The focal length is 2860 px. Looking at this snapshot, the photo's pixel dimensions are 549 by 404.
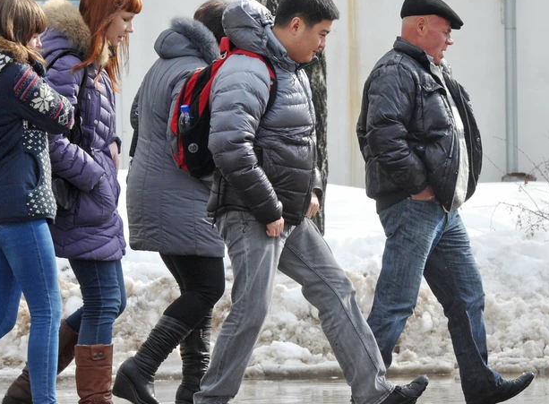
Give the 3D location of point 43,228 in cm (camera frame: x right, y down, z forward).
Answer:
(-86, 10, 1061)

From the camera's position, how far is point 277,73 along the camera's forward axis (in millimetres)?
11396

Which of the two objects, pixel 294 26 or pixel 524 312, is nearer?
pixel 294 26

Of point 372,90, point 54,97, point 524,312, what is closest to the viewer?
point 54,97

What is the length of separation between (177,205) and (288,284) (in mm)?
7366

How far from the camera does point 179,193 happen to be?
12.0 metres

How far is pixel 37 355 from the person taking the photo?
10.8 m

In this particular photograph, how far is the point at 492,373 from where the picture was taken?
12658 millimetres

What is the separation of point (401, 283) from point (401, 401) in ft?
4.31

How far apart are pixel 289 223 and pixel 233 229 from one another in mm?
270

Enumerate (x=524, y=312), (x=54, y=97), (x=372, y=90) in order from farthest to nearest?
(x=524, y=312)
(x=372, y=90)
(x=54, y=97)

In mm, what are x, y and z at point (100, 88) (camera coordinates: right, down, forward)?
(-695, -455, 11422)

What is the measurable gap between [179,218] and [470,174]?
1787 millimetres

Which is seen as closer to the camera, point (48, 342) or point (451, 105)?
point (48, 342)

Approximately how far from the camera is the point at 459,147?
41.3ft

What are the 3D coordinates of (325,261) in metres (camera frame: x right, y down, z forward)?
(0.21, 0.24, 11.74)

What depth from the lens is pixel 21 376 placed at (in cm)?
1220

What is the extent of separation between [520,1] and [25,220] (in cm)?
2462

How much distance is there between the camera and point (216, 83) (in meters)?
11.2

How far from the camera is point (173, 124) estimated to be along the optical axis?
11.6 m

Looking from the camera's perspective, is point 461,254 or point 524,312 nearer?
point 461,254

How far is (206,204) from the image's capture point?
12063 millimetres

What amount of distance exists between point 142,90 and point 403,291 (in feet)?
4.74
